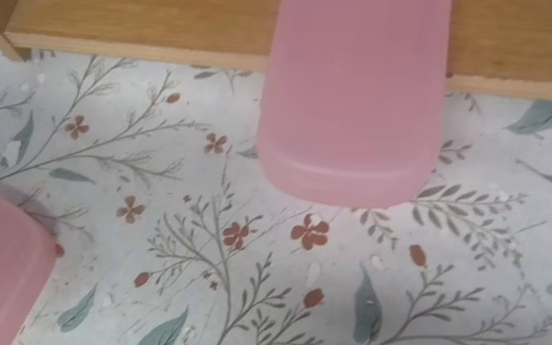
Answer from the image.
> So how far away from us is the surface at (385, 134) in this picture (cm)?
19.3 centimeters.
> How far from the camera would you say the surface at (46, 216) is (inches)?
9.2 inches.
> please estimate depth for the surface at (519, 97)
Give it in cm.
22.2 centimeters.
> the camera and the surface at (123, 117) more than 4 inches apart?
Yes.
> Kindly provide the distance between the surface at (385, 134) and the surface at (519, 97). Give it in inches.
3.0 inches.
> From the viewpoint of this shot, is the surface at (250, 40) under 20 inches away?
Yes.
